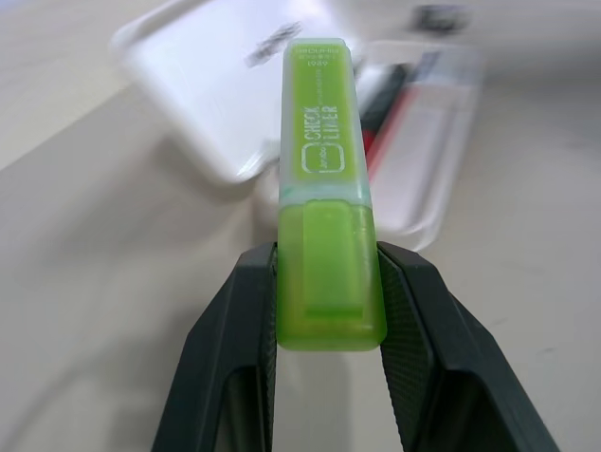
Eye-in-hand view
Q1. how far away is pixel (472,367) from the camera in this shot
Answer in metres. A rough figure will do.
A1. 0.06 m

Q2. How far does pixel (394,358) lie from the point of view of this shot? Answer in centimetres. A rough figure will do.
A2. 7 cm

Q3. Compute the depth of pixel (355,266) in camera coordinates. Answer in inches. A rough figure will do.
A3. 3 in

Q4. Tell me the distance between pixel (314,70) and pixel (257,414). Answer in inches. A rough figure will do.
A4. 4 in

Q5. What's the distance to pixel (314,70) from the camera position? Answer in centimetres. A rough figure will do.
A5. 12 cm

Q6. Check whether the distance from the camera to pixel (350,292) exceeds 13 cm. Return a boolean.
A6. false

